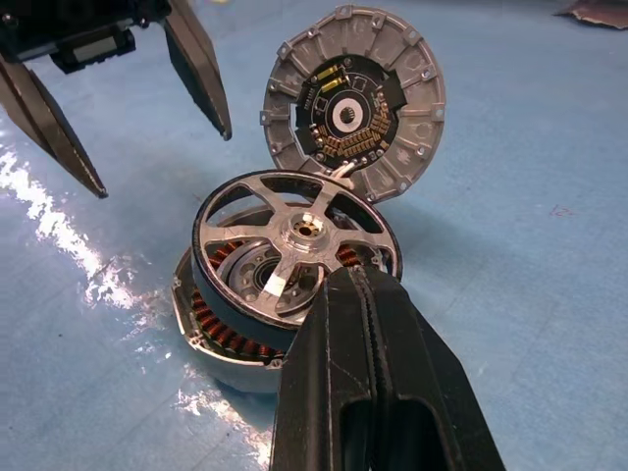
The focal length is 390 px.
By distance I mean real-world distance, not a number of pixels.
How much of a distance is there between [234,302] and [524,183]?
0.683 feet

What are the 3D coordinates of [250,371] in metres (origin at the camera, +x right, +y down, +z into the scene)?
(-0.022, 0.051, 0.147)

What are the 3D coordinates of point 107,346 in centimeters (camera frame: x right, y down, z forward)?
(-10.4, 5.7, 19.9)

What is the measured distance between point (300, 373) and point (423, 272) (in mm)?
156

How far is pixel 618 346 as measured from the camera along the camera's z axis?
168 mm

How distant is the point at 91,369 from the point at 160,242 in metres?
0.086

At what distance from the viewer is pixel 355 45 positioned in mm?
179

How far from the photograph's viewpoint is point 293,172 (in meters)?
0.183

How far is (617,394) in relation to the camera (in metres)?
0.155

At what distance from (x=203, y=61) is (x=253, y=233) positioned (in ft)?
0.314

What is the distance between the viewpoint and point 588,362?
0.541ft

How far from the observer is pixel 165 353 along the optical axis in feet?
0.629

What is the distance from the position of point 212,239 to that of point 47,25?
10.2cm

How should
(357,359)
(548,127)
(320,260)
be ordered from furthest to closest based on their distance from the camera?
1. (548,127)
2. (320,260)
3. (357,359)

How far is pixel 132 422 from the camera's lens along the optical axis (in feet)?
0.556

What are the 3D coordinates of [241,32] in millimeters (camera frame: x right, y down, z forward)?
(-89, -275, 516)

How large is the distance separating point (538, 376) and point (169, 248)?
20.9 centimetres

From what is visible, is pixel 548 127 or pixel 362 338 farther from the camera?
pixel 548 127

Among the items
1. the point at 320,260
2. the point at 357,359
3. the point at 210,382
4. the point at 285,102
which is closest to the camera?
the point at 357,359

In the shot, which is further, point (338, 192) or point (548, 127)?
point (548, 127)

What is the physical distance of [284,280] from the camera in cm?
14.0

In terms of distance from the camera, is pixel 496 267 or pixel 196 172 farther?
pixel 196 172

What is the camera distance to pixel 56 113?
0.522 ft
